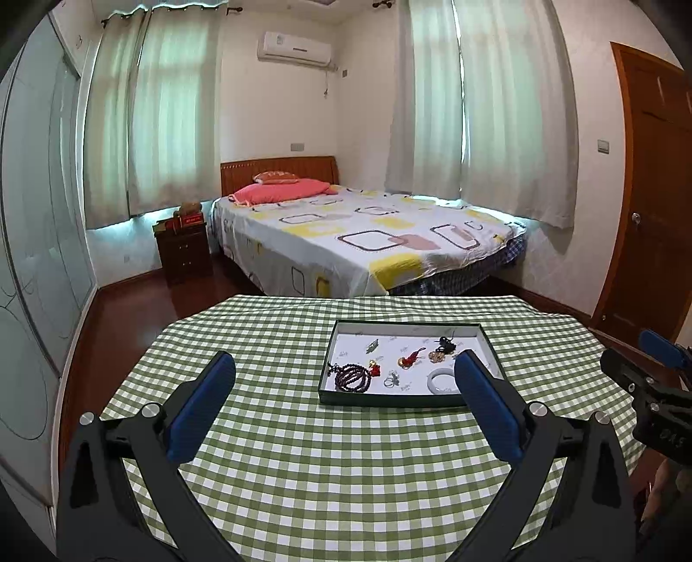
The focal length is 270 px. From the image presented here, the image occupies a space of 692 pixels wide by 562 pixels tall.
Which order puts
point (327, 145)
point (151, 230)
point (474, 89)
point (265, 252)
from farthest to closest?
point (327, 145)
point (151, 230)
point (474, 89)
point (265, 252)

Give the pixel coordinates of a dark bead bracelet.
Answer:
(351, 377)

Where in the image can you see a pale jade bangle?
(440,381)

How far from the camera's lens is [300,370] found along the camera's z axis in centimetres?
48.5

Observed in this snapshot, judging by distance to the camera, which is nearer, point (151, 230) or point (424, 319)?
point (424, 319)

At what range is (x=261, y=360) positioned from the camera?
507 mm

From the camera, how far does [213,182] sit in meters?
2.11

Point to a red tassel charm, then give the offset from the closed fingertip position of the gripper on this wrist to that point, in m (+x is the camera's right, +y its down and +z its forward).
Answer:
[411, 357], offset (0.130, 0.121, 0.374)

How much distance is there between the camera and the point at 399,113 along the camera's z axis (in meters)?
1.98

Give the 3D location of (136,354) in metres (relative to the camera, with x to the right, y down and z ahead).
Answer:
(-1.211, 0.435, 1.139)

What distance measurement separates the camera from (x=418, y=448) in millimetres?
323

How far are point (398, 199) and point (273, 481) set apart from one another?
212.5 cm

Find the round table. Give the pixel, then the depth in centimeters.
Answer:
(302, 475), 28.6 centimeters

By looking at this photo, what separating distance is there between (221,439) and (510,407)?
1.349 ft

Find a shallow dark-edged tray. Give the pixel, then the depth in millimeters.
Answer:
(391,397), 384 millimeters

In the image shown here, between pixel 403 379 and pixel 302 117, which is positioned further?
pixel 302 117

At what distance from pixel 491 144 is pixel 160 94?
2740 mm

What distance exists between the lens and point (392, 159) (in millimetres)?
2248

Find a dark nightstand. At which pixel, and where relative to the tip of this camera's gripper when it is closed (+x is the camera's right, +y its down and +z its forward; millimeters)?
[184,250], offset (-1347, -271, 1789)

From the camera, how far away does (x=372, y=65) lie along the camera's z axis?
2.12 m

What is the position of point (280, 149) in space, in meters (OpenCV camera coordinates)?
(-0.704, -1.391, 2.568)

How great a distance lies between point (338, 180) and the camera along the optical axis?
3.06m

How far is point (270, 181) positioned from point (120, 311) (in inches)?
67.20
